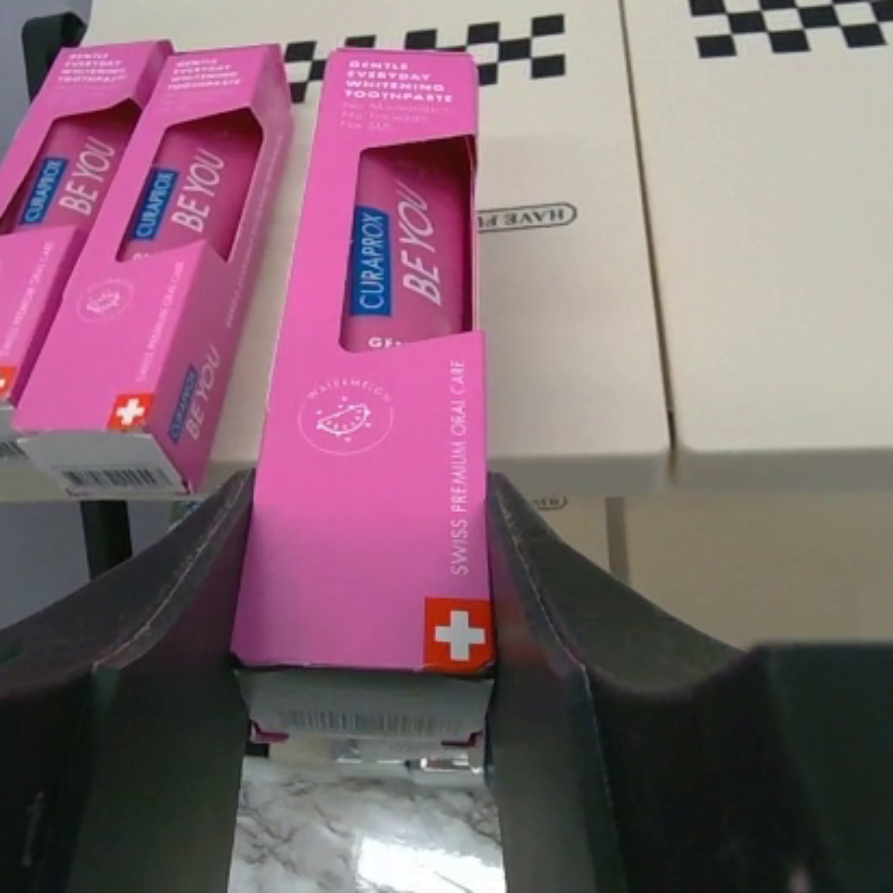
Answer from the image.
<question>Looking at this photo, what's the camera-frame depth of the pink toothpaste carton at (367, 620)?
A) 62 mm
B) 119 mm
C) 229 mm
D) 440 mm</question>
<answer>B)</answer>
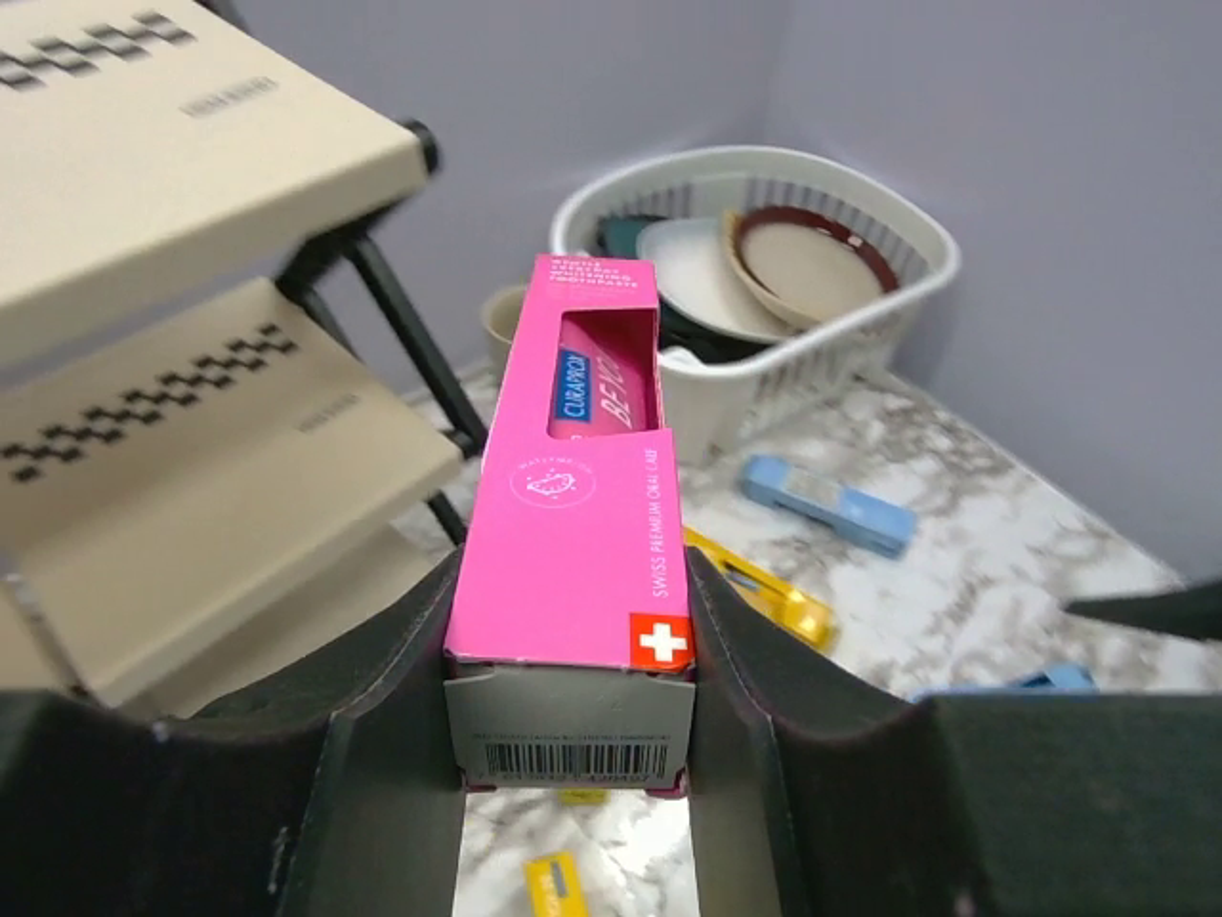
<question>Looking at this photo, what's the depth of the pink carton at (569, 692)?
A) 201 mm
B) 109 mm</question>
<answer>B)</answer>
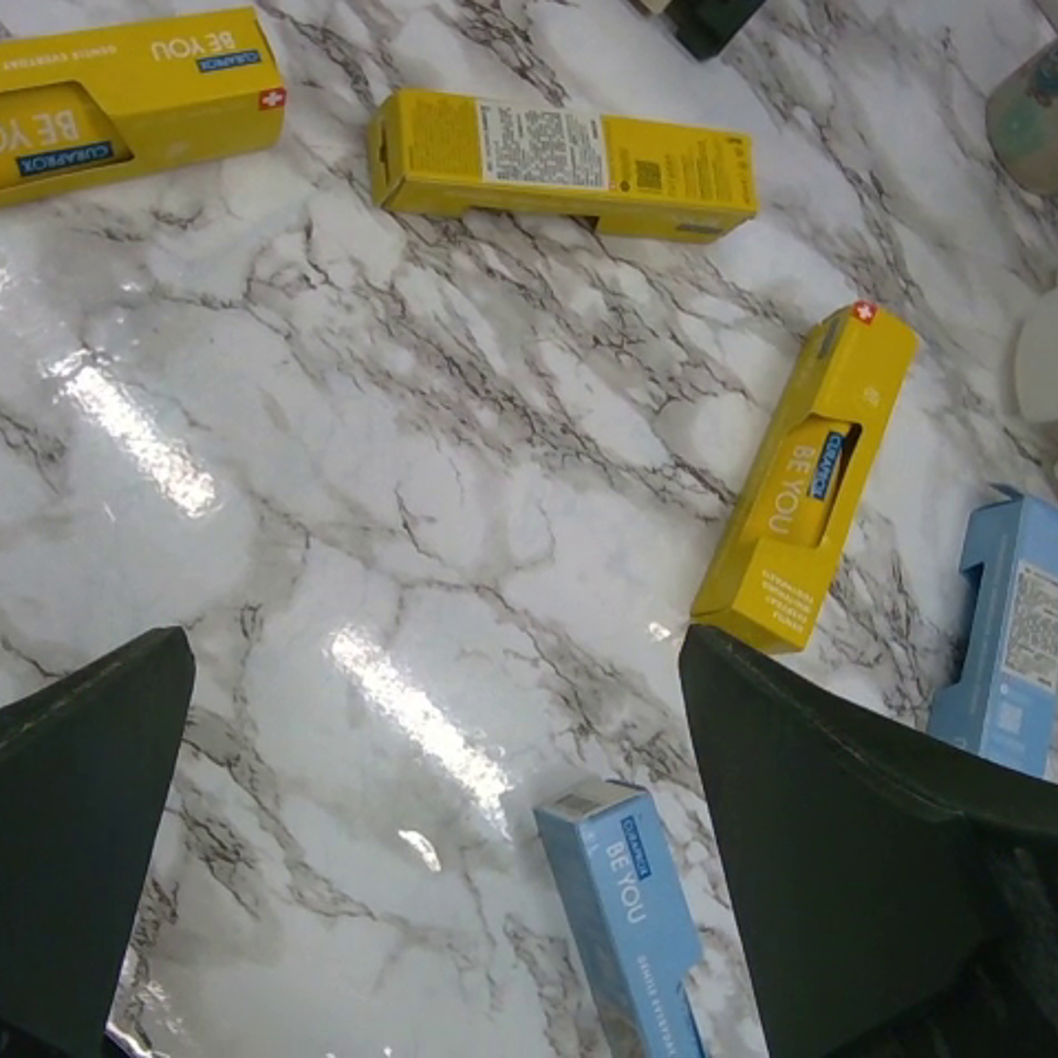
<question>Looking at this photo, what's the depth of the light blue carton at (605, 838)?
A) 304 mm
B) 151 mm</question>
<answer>A)</answer>
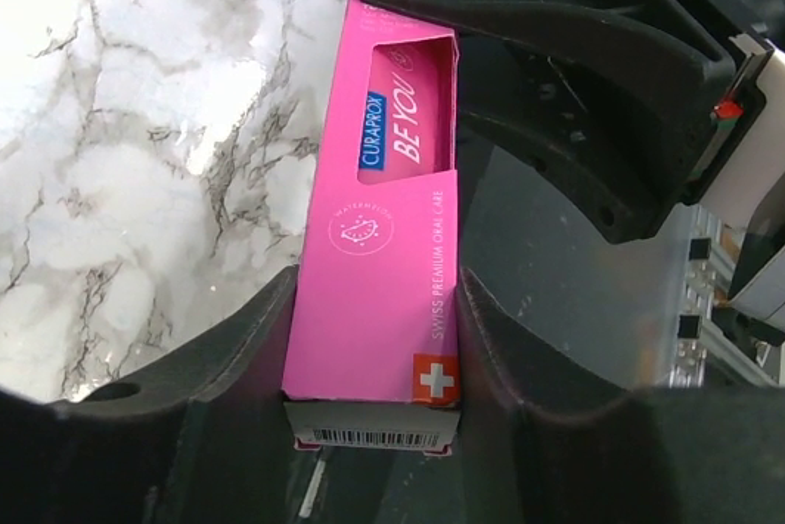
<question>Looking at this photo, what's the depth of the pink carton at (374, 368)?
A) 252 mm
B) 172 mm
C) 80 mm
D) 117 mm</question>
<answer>D)</answer>
